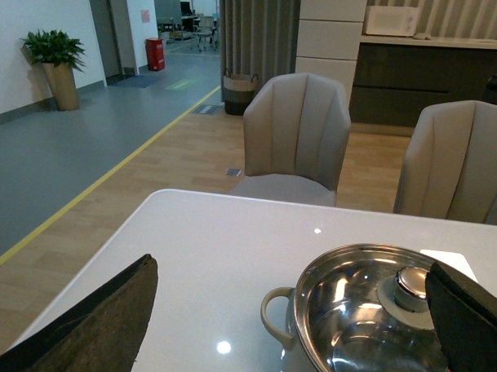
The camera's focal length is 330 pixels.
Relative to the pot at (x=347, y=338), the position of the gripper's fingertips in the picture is higher.
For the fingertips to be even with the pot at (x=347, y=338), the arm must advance 0.203 meters.
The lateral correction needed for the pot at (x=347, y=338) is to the right.
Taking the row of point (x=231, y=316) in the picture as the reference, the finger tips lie above it.
